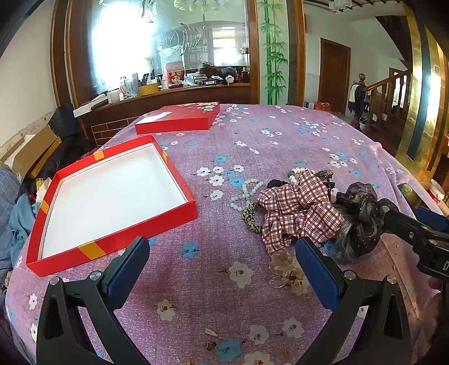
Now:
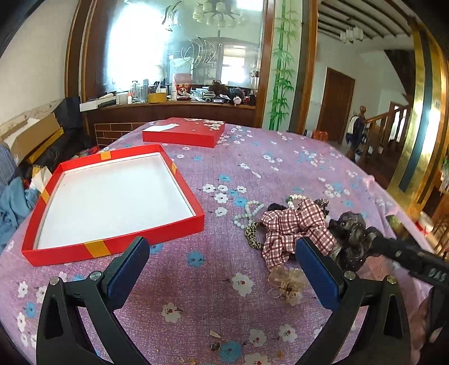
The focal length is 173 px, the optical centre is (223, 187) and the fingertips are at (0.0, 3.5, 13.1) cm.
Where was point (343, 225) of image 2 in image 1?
[352, 198]
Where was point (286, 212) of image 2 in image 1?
[284, 189]
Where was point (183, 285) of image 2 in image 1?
[177, 280]
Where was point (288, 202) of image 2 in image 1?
[290, 177]
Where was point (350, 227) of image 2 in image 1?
[360, 200]
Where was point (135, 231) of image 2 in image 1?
[127, 226]
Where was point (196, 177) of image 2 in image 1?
[190, 161]
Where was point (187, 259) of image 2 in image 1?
[181, 250]
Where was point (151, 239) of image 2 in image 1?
[144, 233]
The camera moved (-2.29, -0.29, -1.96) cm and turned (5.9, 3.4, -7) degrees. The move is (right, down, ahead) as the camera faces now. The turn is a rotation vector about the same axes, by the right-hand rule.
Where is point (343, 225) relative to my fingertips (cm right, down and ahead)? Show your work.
In image 1: (352, 198)
Lens distortion: too large to triangulate
Depth ≈ 16.6 cm
Right of the camera ≈ 14.3 cm
Down from the camera ≈ 4.5 cm
Offset = (right, down, depth) − fingertips = (14.3, 4.5, 16.6) − (0.0, 3.5, 13.1) = (14.3, 1.0, 3.5) cm
Is that point where the fingertips would close? no
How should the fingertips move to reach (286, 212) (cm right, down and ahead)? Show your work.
In image 1: (284, 189)
Lens distortion: too large to triangulate
Depth ≈ 18.1 cm
Right of the camera ≈ 7.0 cm
Down from the camera ≈ 2.7 cm
Offset = (right, down, depth) − fingertips = (7.0, 2.7, 18.1) − (0.0, 3.5, 13.1) = (7.0, -0.8, 5.0) cm
Is that point where the fingertips would close? no
